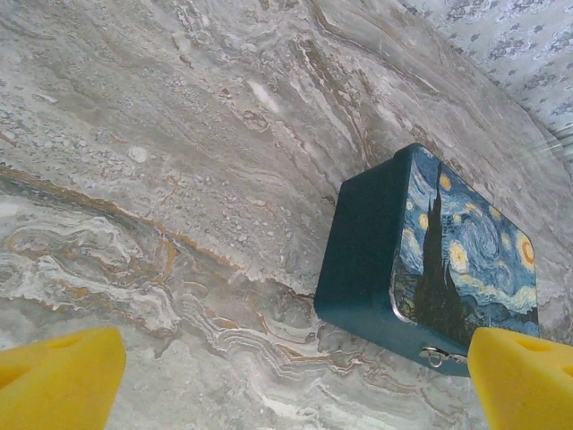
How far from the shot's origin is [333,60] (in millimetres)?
345

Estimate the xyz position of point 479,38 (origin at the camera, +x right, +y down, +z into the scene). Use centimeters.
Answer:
(29.3, -27.6, 54.0)

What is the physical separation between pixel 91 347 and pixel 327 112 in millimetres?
280

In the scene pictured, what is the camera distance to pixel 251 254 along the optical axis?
236mm

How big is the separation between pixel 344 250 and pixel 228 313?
9.2 centimetres

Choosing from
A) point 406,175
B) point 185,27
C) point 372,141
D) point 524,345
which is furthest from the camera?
point 372,141

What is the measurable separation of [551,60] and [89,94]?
687 millimetres

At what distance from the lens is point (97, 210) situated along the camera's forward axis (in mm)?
190

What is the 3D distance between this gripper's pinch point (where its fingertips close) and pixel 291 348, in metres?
0.152

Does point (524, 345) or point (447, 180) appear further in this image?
point (447, 180)

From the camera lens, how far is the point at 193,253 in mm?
214

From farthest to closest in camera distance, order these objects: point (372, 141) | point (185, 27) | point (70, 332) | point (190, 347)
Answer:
point (372, 141) > point (185, 27) > point (190, 347) > point (70, 332)

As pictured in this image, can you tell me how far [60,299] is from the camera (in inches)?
6.69

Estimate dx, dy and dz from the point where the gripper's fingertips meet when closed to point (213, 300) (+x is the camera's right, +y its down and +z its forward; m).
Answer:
(-0.048, 0.017, 0.121)

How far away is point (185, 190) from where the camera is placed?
0.222 metres

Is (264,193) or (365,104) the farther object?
(365,104)

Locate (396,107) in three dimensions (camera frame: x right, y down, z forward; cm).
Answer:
(11.6, -11.9, 38.6)

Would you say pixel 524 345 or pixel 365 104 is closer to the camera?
pixel 524 345

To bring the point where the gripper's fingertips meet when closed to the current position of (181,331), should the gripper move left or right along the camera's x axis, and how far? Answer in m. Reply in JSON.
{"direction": "left", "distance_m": 0.063}

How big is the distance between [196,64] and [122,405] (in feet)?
0.715

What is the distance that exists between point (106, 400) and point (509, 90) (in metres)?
0.763

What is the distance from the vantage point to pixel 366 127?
0.346 m

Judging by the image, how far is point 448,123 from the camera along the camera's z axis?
1.471 ft

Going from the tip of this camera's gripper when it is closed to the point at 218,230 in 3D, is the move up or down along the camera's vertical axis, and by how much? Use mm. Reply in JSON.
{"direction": "up", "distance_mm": 25}

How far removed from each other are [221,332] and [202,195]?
0.283 feet

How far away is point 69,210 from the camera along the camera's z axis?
18.2 centimetres

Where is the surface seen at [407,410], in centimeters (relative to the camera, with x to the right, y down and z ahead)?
(9.4, 15.6, 27.9)
